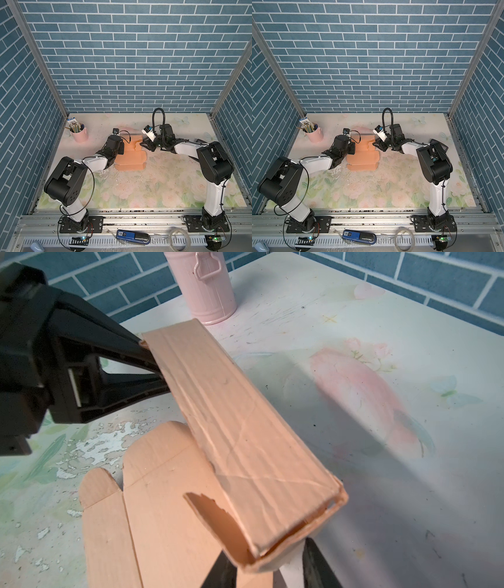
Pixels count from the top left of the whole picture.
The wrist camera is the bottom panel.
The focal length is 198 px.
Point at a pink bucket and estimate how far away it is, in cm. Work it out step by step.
Position in the image: (207, 291)
Edge pixels: (181, 290), (229, 276)
Size in the image = √((229 − 181)² + (290 − 276)²) = 50 px
True size ≈ 8.6 cm
Depth = focal length × true size ÷ size in the image = 198 × 8.6 ÷ 50 = 34.1 cm
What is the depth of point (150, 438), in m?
0.24
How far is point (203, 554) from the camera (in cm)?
17.0
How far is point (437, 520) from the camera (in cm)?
15.8
